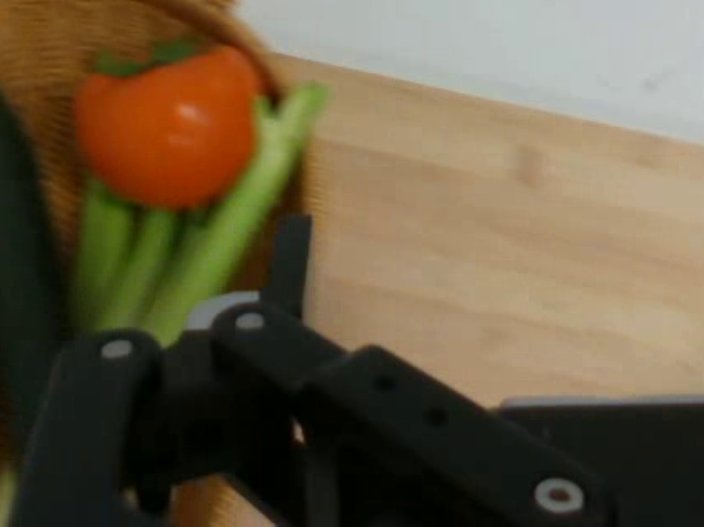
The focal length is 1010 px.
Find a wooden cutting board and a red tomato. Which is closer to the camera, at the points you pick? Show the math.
Wooden cutting board: pixel (571, 242), depth ≈ 53.4 cm
Red tomato: pixel (169, 124), depth ≈ 43.8 cm
Compare the depths: 43.8 < 53.4
Closer: red tomato
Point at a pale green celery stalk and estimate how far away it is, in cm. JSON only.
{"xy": [211, 225], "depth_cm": 46.7}
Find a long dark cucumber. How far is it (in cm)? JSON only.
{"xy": [0, 212], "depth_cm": 45.7}
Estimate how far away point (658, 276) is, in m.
0.53
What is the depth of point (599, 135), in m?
0.56
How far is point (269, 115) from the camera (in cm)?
46.0
